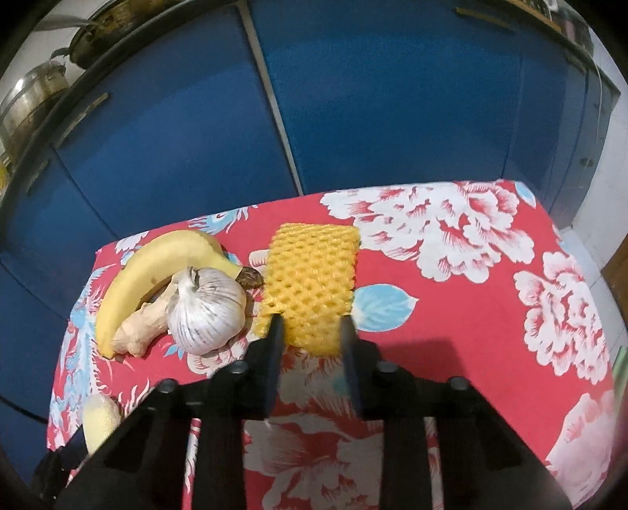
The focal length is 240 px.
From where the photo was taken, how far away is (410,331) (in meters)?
0.12

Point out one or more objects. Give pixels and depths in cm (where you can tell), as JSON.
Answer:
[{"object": "garlic", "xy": [206, 310], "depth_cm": 12.1}, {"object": "orange net", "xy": [312, 274]}, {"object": "counter", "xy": [490, 314], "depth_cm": 11.3}, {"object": "banana", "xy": [156, 262], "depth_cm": 16.6}]

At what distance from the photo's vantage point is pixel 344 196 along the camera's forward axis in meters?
0.20

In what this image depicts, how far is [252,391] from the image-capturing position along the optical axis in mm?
70

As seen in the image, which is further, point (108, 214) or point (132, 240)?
point (108, 214)

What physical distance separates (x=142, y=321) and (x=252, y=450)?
0.384ft

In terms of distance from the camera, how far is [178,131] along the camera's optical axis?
26.7cm

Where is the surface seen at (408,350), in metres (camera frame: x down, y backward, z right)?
(0.048, -0.116, 0.052)

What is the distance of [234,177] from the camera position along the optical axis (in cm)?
34.6

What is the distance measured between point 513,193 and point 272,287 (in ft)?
0.77

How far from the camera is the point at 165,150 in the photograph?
28.3 centimetres

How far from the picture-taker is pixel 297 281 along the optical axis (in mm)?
135

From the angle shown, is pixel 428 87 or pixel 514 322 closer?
pixel 514 322

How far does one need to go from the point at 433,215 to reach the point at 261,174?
270 mm

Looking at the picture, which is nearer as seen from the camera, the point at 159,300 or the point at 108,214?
the point at 159,300

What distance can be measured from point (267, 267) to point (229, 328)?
4.4cm

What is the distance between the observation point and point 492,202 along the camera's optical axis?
0.17m

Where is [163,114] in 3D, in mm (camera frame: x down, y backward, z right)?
(-201, -240, -204)
